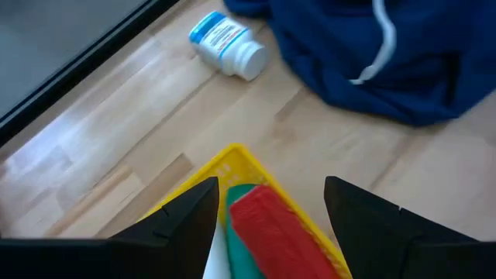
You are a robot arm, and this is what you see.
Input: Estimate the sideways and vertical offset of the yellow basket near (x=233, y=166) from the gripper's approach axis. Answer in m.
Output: 0.025 m to the left and 0.038 m down
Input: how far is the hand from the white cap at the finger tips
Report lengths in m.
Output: roughly 0.185 m
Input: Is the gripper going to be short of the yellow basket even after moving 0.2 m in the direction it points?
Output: no
